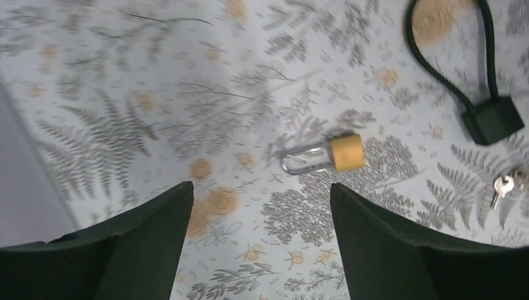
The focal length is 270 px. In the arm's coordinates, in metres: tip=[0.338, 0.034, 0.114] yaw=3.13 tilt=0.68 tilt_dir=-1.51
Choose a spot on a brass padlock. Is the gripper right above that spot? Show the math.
Brass padlock: pixel (347, 152)
Going straight down, the gripper lands at: (269, 151)
Offset right in the image ≈ 0.068 m
Offset up in the image ≈ 0.003 m
Image right, in the arm's axes = (cos(yaw), sin(yaw)) = (cos(3.13), sin(3.13)) = (-1.000, 0.012)
Image up, in the arm's axes = (-sin(yaw), cos(yaw)) = (-0.012, -1.000)
Move = offset right × image right + offset up × image up = 0.068 × (-1.000, 0.012) + 0.003 × (-0.012, -1.000) = (-0.068, -0.002) m
Goal = tip + move = (0.338, 0.034) + (-0.068, -0.002) = (0.270, 0.032) m
Distance to move = √((-0.068)² + (-0.002)²) = 0.068 m
Lined up (within 0.02 m)? 0.068 ≥ 0.02, so no
